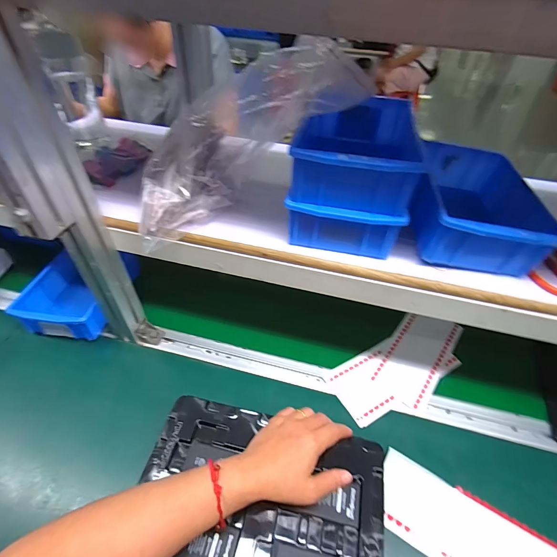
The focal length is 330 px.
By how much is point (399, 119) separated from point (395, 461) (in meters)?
0.46

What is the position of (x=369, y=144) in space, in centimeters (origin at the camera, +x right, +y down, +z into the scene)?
(13.2, -19.5, 48.2)

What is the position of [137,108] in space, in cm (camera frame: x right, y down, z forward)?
(-42.0, -50.9, 98.8)

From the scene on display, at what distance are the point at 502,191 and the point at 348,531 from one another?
1.479 ft

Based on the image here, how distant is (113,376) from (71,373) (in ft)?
0.23

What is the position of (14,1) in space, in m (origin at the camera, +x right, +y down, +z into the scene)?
(-0.230, -0.241, 0.289)

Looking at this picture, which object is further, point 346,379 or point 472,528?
point 346,379

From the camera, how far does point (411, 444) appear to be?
45.9 cm

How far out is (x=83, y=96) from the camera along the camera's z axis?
530mm

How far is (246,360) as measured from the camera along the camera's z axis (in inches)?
21.93

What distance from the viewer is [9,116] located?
0.971 ft

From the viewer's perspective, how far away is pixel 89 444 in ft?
1.47

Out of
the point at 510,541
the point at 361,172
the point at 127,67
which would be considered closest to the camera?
the point at 361,172

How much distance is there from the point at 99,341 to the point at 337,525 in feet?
1.49

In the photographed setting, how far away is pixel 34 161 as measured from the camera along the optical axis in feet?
1.07

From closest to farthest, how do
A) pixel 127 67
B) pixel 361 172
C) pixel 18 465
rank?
pixel 361 172 → pixel 18 465 → pixel 127 67

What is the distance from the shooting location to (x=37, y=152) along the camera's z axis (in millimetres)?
328

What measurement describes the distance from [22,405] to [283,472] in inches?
15.93

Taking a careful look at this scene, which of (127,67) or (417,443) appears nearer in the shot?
(417,443)

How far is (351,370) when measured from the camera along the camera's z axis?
54.1cm

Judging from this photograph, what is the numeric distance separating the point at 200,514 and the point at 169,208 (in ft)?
1.08

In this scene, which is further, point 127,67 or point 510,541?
point 127,67

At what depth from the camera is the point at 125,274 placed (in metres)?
0.49
